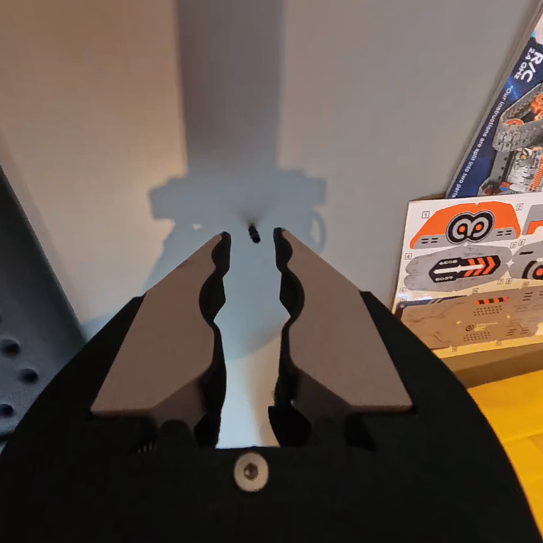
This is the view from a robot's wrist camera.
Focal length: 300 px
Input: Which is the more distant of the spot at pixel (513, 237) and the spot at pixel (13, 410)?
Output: spot at pixel (513, 237)
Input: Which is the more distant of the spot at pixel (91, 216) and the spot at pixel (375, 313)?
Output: spot at pixel (91, 216)
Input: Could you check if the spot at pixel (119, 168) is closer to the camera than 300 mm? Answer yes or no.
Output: yes
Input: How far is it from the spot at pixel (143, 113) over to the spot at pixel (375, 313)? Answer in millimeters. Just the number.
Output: 139
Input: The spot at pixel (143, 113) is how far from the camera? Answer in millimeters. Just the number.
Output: 141
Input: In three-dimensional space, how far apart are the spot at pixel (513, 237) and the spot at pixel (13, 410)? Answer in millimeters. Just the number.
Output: 340
